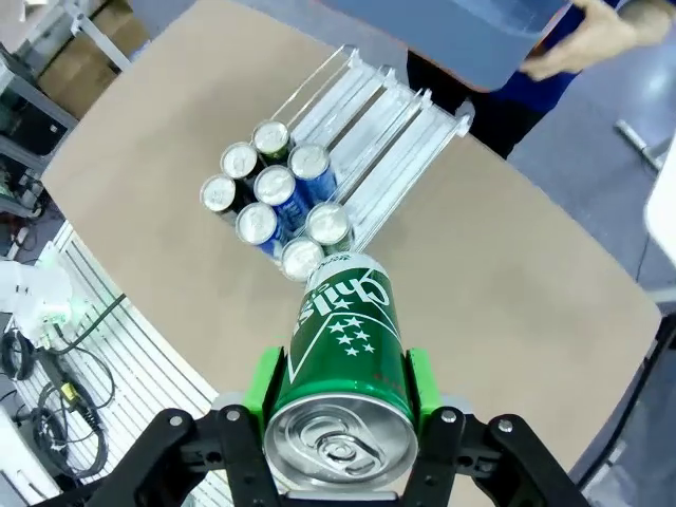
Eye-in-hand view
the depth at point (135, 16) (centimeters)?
135.5 centimeters.
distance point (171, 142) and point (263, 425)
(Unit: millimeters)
665 millimeters.
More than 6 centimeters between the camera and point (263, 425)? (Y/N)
Y.
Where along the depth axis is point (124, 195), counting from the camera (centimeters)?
63.5 centimeters.
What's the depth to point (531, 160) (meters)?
1.502 meters.
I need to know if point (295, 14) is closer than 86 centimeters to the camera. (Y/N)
N.
